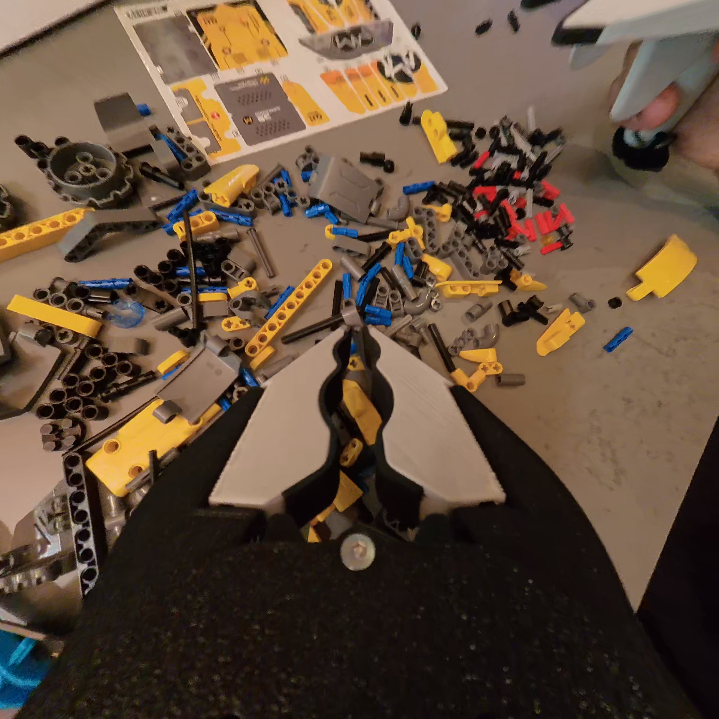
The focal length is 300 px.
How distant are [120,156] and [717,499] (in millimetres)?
431

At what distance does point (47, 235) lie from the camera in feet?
0.507

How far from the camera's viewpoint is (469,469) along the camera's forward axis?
7.0 centimetres

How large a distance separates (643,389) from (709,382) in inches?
2.24

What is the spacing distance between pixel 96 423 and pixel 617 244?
351 mm

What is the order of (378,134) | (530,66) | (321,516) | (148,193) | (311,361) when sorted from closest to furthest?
(311,361), (321,516), (148,193), (378,134), (530,66)

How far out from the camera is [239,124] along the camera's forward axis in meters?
0.194

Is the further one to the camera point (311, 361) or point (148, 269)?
point (148, 269)

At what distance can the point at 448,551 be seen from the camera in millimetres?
52

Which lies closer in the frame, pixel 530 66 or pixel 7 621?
pixel 7 621

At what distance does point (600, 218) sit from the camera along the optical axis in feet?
0.751

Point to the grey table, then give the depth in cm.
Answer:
(583, 408), 19.2 cm

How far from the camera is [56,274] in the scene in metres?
0.157

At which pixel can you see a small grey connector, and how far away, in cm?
(352,314), 16.8 cm

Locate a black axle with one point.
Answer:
(311, 330)

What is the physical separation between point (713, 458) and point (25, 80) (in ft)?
1.673

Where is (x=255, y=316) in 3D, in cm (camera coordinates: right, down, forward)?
(-5.4, -2.2, 15.6)

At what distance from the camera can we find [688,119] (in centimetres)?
19.0

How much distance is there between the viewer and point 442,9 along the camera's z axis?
0.248 m

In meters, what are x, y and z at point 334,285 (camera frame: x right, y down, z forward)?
(-0.015, -0.045, 0.183)
